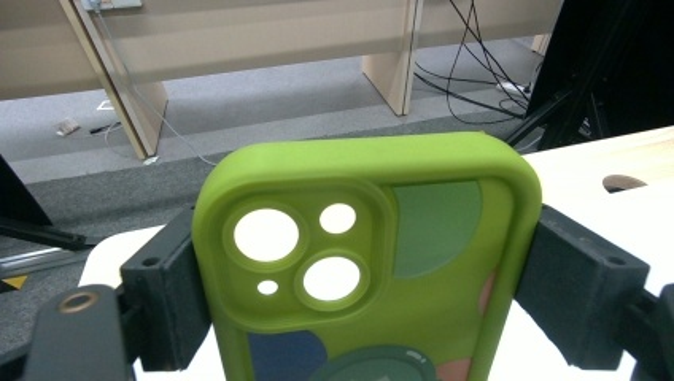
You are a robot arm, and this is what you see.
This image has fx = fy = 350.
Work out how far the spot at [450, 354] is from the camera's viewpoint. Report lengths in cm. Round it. 9
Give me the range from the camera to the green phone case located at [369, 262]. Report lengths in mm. 76
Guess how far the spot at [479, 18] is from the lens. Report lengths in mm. 1463
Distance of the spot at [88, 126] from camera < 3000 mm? yes
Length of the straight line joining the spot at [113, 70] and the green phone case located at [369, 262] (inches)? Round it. 59
